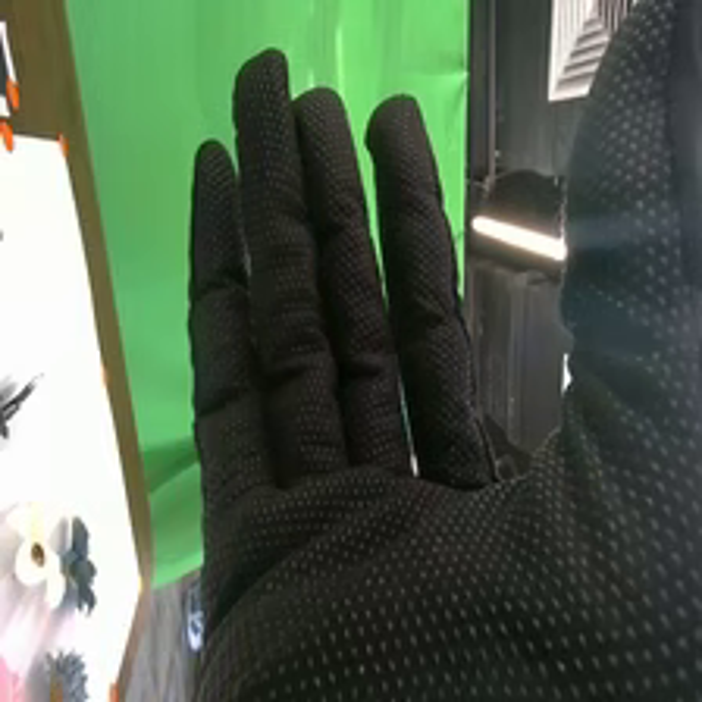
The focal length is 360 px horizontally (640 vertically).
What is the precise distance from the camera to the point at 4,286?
0.241 meters

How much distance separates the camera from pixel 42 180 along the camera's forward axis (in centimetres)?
28.4

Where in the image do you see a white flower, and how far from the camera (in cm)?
(32,553), 25.2 cm

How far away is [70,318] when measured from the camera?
312mm

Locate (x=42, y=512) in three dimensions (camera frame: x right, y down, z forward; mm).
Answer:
(-233, 69, 262)

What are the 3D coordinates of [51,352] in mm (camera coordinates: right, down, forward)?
(-246, 2, 285)

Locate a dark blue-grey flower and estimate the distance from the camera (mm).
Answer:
(79, 565), 303 mm

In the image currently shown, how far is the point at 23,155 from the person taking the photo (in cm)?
26.5

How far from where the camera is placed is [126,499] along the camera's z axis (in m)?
0.398

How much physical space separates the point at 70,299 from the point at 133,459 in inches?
5.67

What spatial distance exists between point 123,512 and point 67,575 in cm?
10.3

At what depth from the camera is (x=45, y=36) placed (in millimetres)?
299

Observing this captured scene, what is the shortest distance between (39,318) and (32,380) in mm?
29

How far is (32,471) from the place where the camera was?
0.840 feet

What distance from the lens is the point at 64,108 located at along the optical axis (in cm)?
31.9
